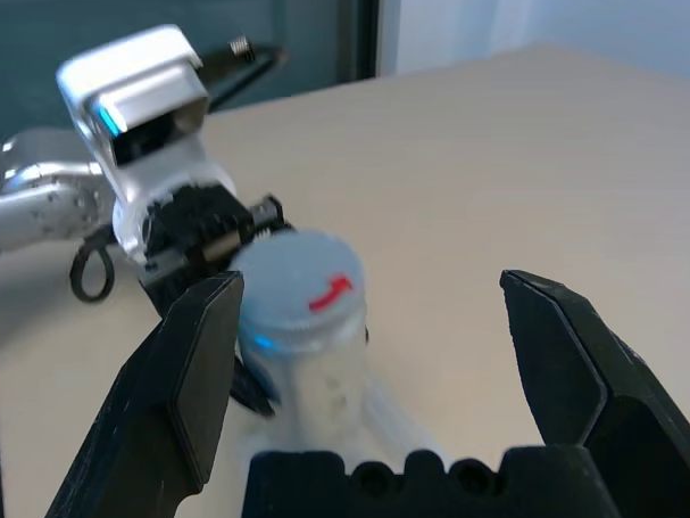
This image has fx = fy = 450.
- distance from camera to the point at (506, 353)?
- From where the picture was taken, the point at (506, 353) is about 37.9 cm away.
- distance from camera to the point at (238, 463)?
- From where the picture was taken, the point at (238, 463) is about 30.1 cm away.
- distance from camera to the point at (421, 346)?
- From where the picture was taken, the point at (421, 346) is about 38.4 cm away.
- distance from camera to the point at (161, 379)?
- From where the picture was taken, the point at (161, 379) is about 8.0 cm away.
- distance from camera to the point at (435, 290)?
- From where the picture was taken, the point at (435, 290) is about 43.9 cm away.
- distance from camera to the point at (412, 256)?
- From where the picture was taken, the point at (412, 256) is about 47.9 cm away.
